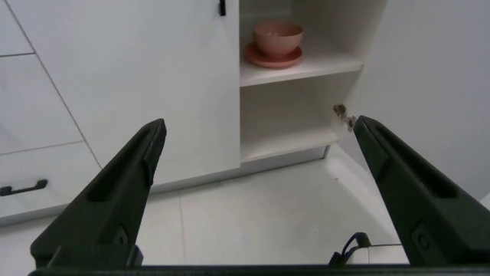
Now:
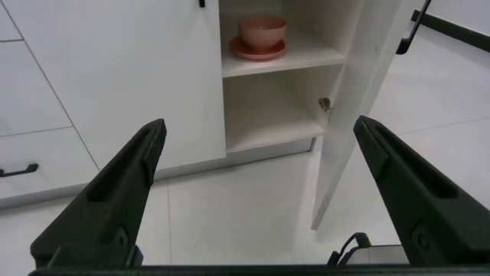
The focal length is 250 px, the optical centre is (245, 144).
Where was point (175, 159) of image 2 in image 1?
[188, 171]
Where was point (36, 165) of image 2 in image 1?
[45, 182]
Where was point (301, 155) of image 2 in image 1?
[314, 163]
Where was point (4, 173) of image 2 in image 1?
[12, 191]
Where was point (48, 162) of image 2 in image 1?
[58, 178]
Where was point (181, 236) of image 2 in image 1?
[196, 251]
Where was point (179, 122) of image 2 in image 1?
[194, 133]
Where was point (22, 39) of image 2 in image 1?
[33, 52]
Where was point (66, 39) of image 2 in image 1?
[80, 51]
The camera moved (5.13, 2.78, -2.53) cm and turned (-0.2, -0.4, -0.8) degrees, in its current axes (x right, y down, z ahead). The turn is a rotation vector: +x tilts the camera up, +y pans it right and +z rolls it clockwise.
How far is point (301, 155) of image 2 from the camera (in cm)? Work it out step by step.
Same point in image 1: (314, 163)
Lens distortion: small
Without the rotation = (314, 163) rotated by (0.2, 0.4, 0.8) degrees = (316, 163)
Parallax in x = 316 - 301 = 15 px
Pixels from centre = 316 - 245 = 71 px
Depth = (focal length × move right - pixels from centre × move ahead) / parallax = (250 × 5.13 - 71 × (-2.53)) / 15 = (1282.5 - (-179.63)) / 15 = 1462.13 / 15 = 97.5 cm
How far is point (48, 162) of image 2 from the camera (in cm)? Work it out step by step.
Same point in image 1: (58, 178)
Lens distortion: small
Without the rotation = (58, 178) rotated by (0.2, 0.4, 0.8) degrees = (60, 174)
Parallax in x = 60 - 48 = 12 px
Pixels from centre = 60 - 245 = -185 px
Depth = (focal length × move right - pixels from centre × move ahead) / parallax = (250 × 5.13 - (-185) × (-2.53)) / 12 = (1282.5 - 468.05) / 12 = 814.45 / 12 = 67.9 cm
